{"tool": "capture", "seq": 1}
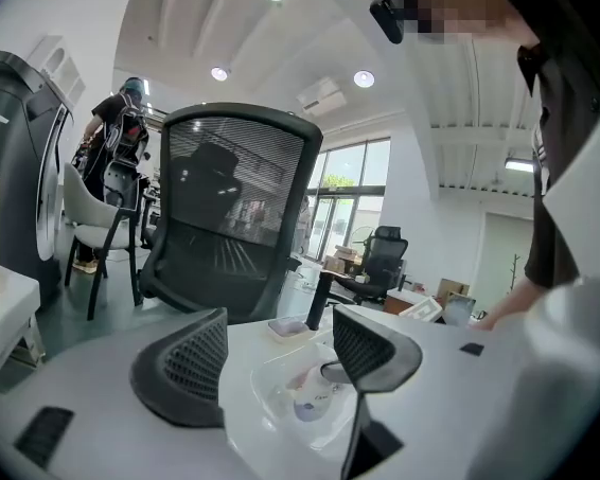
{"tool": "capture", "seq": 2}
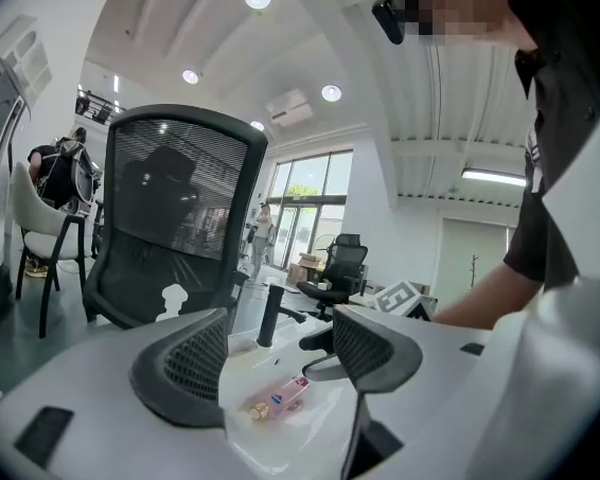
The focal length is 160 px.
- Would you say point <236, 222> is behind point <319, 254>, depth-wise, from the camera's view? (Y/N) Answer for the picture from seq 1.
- N
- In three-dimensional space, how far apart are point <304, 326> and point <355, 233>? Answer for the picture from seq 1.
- 4.4 meters
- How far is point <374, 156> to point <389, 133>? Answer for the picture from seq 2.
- 2.5 meters
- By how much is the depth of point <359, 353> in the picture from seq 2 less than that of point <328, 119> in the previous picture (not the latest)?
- 4.8 meters
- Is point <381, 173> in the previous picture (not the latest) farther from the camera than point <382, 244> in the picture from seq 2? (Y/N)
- Y
